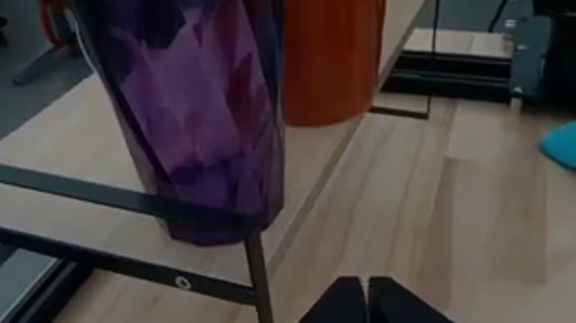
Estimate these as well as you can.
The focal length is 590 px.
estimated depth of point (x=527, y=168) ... 532mm.
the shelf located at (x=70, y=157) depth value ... 334mm.
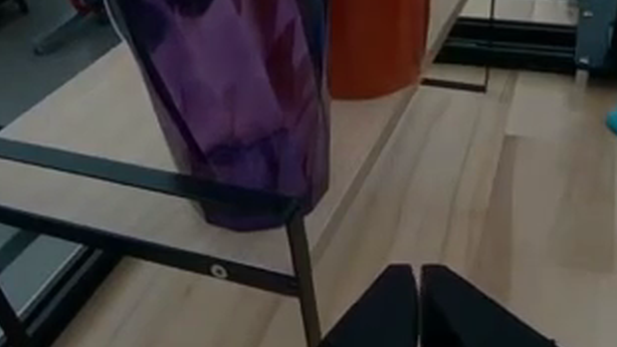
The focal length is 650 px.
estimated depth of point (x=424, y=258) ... 444mm.
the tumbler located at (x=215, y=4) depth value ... 201mm.
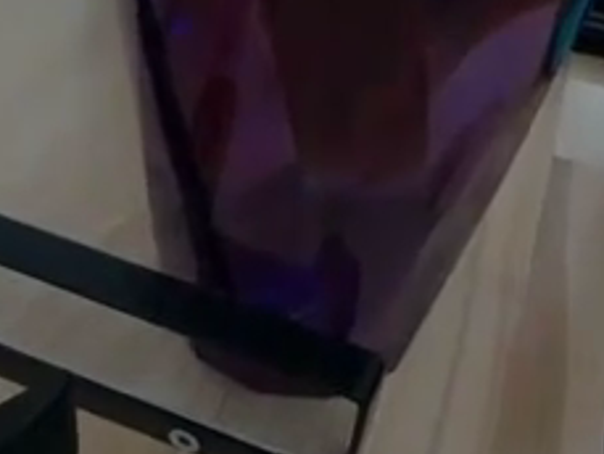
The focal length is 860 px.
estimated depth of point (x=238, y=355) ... 153mm.
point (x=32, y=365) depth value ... 184mm.
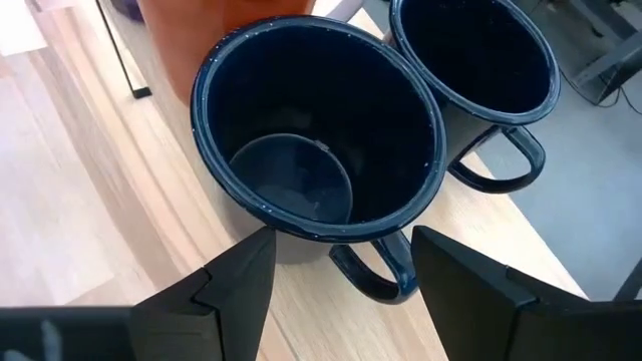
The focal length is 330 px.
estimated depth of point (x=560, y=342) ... 51mm.
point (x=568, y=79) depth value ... 2038mm.
